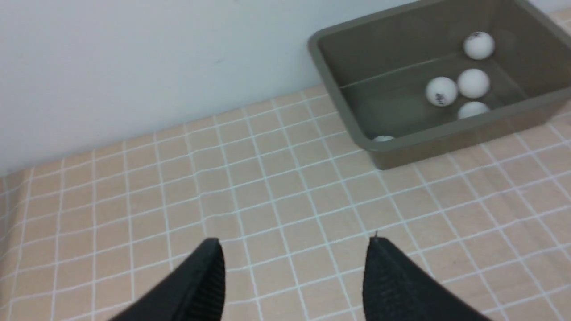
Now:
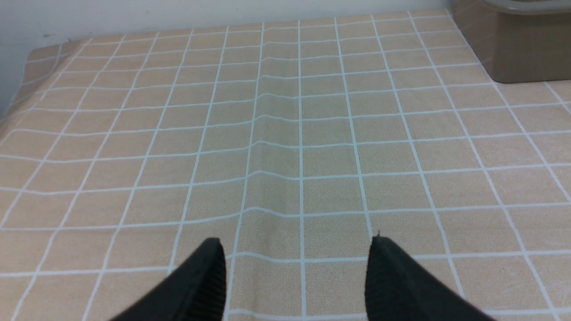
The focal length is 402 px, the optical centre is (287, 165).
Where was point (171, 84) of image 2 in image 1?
[126, 218]
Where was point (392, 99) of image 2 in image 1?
[306, 201]
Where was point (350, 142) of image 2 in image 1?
[283, 255]
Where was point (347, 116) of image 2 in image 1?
[276, 227]
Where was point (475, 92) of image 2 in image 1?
[365, 182]
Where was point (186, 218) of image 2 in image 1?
out of view
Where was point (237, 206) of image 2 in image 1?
out of view
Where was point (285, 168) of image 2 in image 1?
[240, 292]
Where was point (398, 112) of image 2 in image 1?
[312, 216]
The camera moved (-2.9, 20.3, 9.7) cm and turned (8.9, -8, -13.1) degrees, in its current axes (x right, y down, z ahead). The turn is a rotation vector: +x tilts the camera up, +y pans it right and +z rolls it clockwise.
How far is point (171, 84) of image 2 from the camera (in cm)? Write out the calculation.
Same point in image 1: (126, 218)
Lens distortion: small
With the camera's turn undone = (126, 218) rotated by (-8.9, 8, 13.1) degrees = (170, 247)
Shift in y = 247 - 84 = 163 px
Pixels from centre = 247 - 165 = 82 px
Depth = (focal length * move down - pixels from centre * move ahead) / shift = (402 * 20.3 - 82 * 9.7) / 163 = (8160.6 - 795.4) / 163 = 7365.2 / 163 = 45.2 cm
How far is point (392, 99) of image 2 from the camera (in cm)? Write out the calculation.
Same point in image 1: (306, 201)
Lens distortion: small
With the camera's turn undone = (306, 201) rotated by (-8.9, 8, 13.1) degrees = (347, 276)
Shift in y = 276 - 99 = 177 px
Pixels from centre = 276 - 165 = 111 px
Depth = (focal length * move down - pixels from centre * move ahead) / shift = (402 * 20.3 - 111 * 9.7) / 177 = (8160.6 - 1076.7) / 177 = 7083.9 / 177 = 40.0 cm
